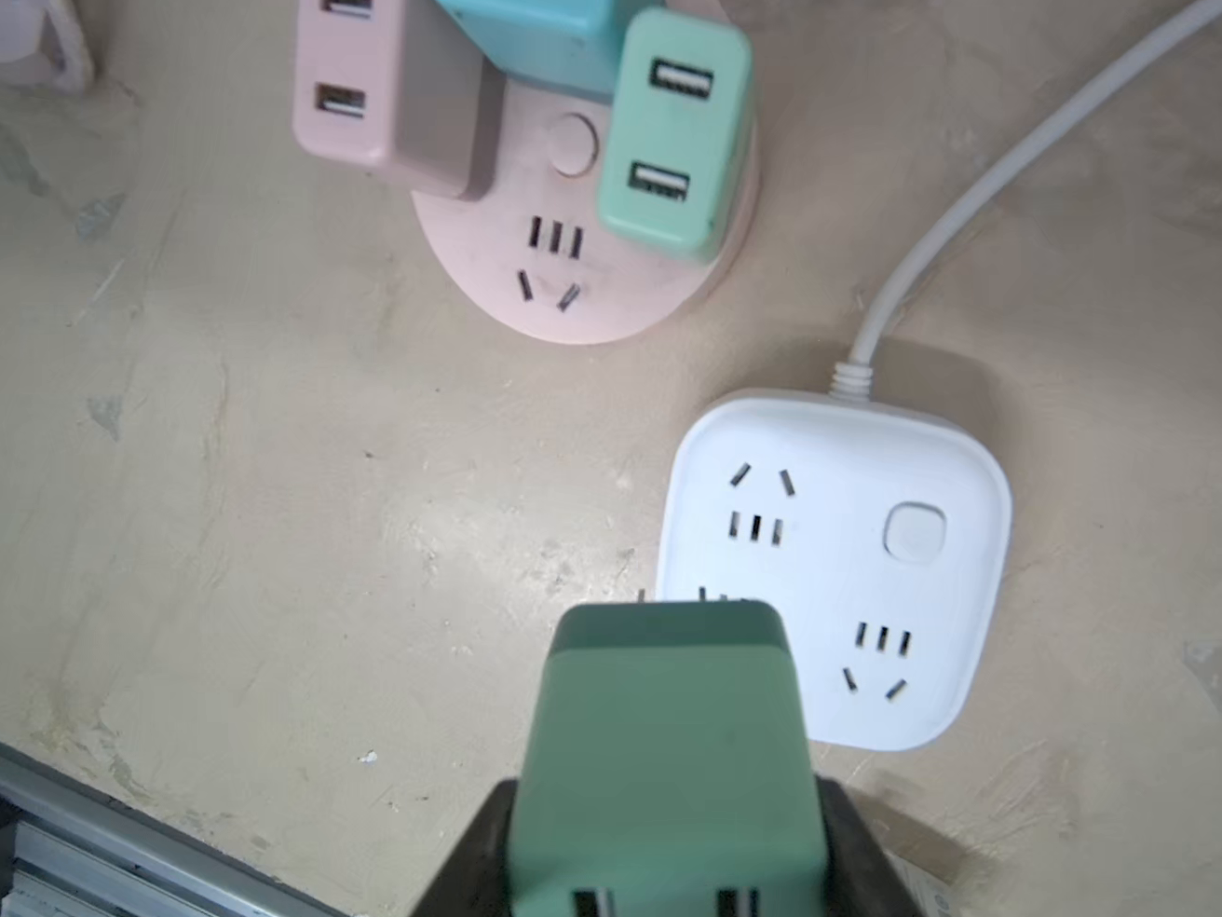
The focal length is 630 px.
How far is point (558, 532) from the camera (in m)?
0.230
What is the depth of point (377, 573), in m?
0.247
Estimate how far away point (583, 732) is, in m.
0.089
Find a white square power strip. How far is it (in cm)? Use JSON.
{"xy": [839, 509], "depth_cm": 18.0}
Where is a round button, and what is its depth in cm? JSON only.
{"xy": [573, 140], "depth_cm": 17.2}
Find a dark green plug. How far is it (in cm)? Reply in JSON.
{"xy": [666, 835], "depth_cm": 7.6}
